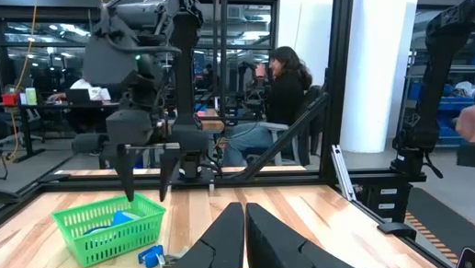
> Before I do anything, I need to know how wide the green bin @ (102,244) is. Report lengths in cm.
14.7 cm.
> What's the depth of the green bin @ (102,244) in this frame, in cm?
43.6 cm.
